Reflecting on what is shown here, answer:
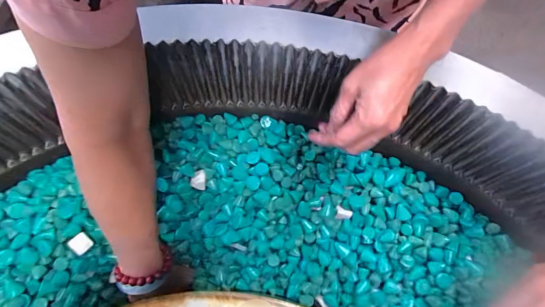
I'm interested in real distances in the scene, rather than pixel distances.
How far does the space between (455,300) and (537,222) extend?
14.4cm

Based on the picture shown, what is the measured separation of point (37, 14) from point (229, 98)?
29.2 cm

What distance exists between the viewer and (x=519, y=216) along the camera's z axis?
0.409 m

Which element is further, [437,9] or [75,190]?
[75,190]

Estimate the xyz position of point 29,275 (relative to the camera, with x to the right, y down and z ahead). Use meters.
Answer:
(-0.297, 0.149, 0.379)

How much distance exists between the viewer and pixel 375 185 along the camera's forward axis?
44.6 centimetres

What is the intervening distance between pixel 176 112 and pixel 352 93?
0.278 m

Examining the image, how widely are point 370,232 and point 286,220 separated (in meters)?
0.117

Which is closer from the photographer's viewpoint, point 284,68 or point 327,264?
point 284,68

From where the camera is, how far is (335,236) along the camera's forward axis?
431 millimetres

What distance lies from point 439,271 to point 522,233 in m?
0.131

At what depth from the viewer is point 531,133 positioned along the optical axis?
326 mm

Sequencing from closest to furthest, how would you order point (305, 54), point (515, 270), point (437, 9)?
point (437, 9)
point (305, 54)
point (515, 270)

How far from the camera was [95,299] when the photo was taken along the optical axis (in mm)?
404

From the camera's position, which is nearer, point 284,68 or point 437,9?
point 437,9

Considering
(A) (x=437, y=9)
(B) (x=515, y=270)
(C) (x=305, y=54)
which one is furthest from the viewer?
(B) (x=515, y=270)

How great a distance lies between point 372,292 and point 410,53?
1.024ft

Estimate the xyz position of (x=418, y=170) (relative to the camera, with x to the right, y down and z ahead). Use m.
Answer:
(0.220, 0.026, 0.470)

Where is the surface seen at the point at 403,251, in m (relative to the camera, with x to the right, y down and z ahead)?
(0.173, 0.131, 0.411)

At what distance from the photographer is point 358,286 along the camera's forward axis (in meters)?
0.426

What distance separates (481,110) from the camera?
33.7 centimetres

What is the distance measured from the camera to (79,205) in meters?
0.401

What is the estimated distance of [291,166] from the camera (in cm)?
44.9
